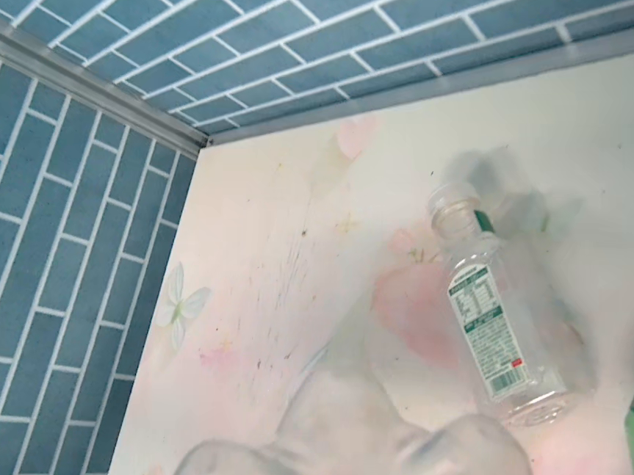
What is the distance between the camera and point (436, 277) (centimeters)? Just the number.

40.0

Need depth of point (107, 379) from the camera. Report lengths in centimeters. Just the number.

72.1

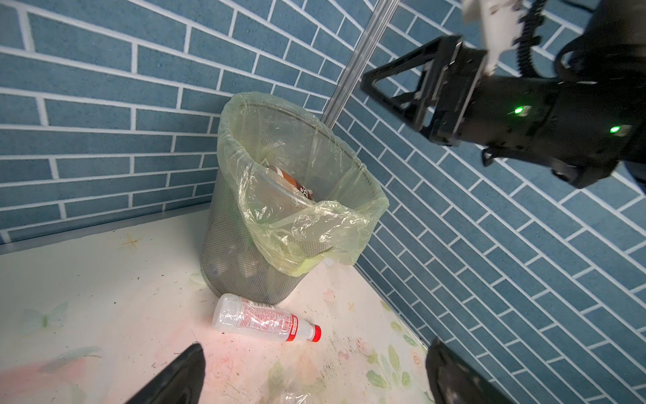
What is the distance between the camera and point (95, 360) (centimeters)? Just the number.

30.1

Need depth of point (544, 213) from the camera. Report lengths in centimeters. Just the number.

46.8

